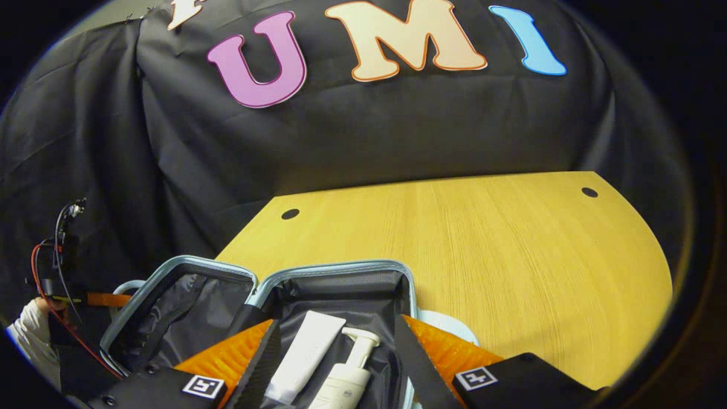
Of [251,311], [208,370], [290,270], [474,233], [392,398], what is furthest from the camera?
[474,233]

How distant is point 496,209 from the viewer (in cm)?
51.0

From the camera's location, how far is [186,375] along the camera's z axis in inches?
1.91

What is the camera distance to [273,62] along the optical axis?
510 mm

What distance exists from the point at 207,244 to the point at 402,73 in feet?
3.30

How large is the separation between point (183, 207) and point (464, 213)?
0.97 metres

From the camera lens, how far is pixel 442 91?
0.55 m

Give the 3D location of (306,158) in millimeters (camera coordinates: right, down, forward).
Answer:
(-165, -156, 679)

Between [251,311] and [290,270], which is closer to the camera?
[251,311]

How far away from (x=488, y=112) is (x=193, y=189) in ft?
3.40

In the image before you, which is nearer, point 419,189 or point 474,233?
point 474,233

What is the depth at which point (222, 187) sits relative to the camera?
745mm

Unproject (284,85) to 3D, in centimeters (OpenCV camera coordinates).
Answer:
(-20.1, -37.3, 54.7)

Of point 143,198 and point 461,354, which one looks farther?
point 143,198

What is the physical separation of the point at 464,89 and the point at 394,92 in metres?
0.20

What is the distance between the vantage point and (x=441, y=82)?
0.54 metres

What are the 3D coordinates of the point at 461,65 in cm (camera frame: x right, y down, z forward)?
(27.9, -43.1, 49.9)

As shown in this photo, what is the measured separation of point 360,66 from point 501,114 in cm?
41.6

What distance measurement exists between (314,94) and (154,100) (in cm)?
63.2

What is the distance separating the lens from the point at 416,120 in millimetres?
600

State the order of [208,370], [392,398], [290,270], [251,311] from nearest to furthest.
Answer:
1. [208,370]
2. [392,398]
3. [251,311]
4. [290,270]

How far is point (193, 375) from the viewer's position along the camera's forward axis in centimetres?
5.1

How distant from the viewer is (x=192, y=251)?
2.514ft
